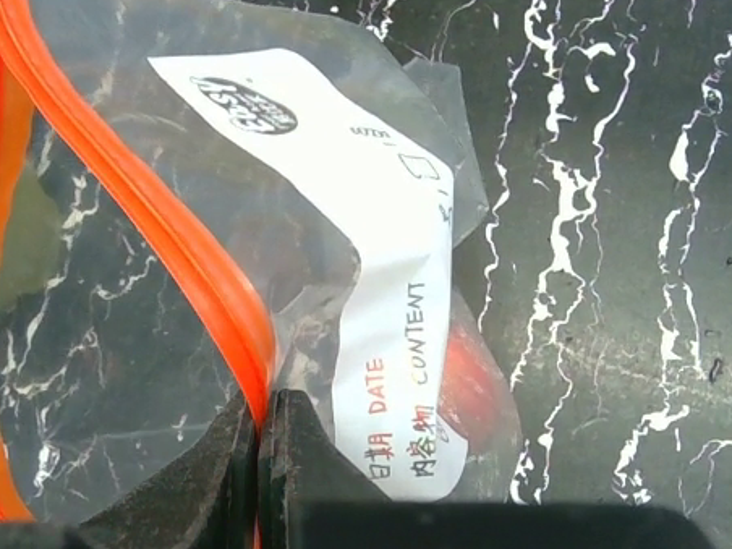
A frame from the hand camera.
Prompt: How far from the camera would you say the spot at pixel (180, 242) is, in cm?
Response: 12.2 centimetres

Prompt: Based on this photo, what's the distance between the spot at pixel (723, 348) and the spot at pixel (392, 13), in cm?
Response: 27.0 centimetres

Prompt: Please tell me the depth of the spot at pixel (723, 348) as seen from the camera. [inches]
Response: 14.5 inches

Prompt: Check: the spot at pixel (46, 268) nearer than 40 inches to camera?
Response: yep

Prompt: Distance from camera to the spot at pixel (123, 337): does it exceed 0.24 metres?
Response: yep

